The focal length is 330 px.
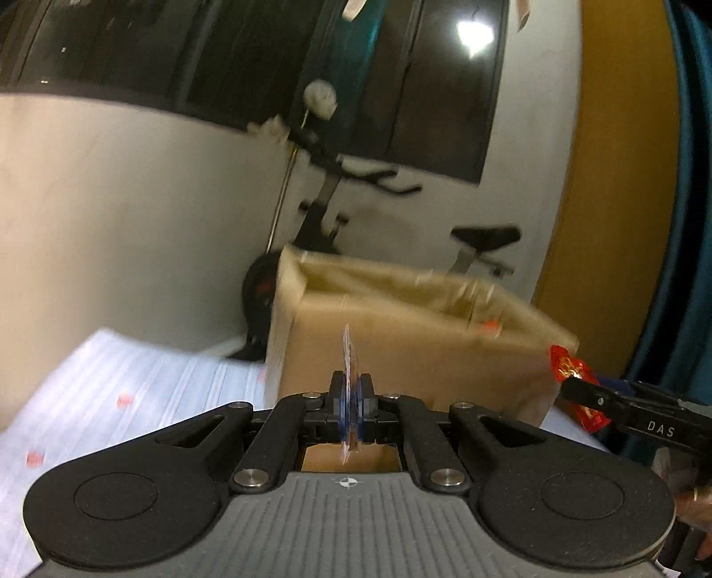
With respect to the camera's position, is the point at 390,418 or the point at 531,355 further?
the point at 531,355

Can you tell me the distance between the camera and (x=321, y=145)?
1295 mm

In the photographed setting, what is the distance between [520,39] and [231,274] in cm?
184.2

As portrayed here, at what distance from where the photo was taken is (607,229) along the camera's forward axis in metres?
0.610

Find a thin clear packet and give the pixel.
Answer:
[349,378]

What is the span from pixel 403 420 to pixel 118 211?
1.204 m

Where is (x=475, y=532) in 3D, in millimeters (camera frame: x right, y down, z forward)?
(21, 39, 44)

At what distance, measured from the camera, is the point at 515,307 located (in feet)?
1.273

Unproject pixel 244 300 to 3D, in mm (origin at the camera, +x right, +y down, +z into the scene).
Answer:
(-508, 2, 1534)

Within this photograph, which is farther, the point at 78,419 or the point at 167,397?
the point at 167,397

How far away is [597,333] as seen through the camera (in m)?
0.652

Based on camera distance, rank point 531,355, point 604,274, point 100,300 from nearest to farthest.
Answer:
point 531,355 < point 604,274 < point 100,300

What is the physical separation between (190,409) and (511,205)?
1.353 m

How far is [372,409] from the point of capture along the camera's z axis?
102 mm

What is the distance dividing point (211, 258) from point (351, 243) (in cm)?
66.5

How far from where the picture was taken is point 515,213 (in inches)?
49.32

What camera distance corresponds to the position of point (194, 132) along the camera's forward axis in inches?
42.65

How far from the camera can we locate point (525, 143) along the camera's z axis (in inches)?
46.74
